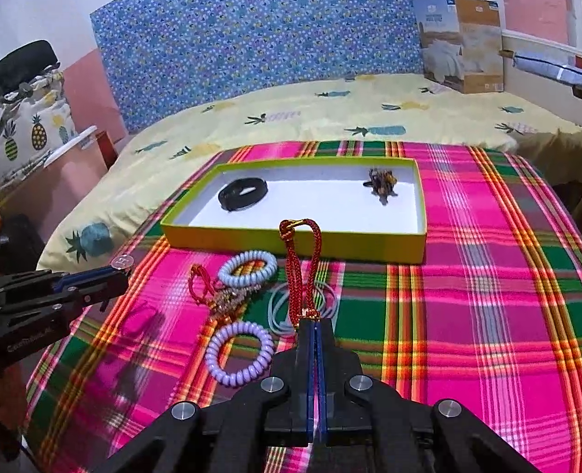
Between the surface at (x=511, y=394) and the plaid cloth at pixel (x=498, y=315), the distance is 2.7 inches.
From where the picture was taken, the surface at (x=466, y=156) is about 14.6 inches away.
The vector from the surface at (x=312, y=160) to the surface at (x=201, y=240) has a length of 6.9 inches.
